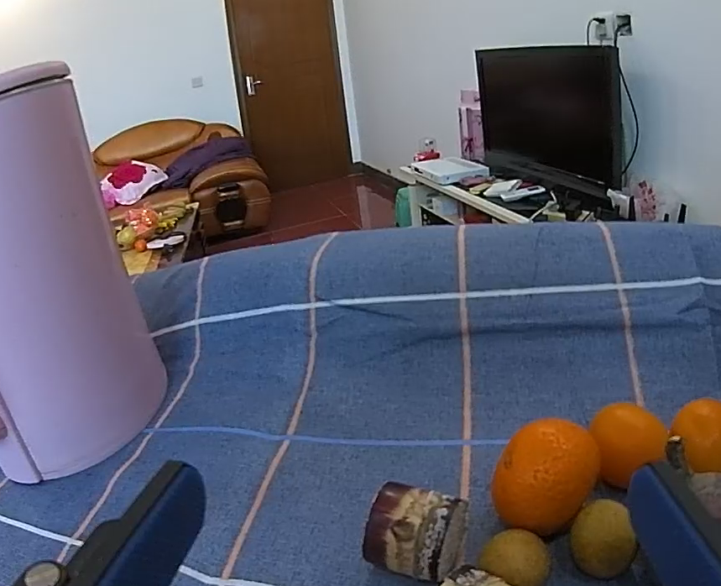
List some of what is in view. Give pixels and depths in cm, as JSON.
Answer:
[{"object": "tall pink kettle", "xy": [17, 282], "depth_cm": 21.5}]

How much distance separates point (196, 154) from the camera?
3.292 metres

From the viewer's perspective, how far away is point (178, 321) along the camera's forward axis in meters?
0.346

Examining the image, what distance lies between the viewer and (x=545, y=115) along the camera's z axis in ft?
5.259

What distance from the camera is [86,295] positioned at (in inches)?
9.85

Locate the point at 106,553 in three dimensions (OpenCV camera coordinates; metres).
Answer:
(-0.043, 0.042, 0.070)

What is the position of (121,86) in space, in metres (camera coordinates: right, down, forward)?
(-1.903, -1.622, 3.499)

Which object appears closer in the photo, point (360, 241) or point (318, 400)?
point (318, 400)

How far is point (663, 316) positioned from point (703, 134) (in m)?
1.262

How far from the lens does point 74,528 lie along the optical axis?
20.6 centimetres

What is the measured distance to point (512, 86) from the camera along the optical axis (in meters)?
1.717

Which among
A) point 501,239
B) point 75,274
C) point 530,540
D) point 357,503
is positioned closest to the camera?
point 530,540

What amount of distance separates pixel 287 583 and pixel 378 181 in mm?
3787

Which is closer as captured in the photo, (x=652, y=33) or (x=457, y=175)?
(x=652, y=33)

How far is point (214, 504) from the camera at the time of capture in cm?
21.4

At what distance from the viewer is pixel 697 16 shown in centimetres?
102.3

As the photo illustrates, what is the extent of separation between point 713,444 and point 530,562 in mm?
98

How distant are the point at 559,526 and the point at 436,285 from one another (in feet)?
0.526
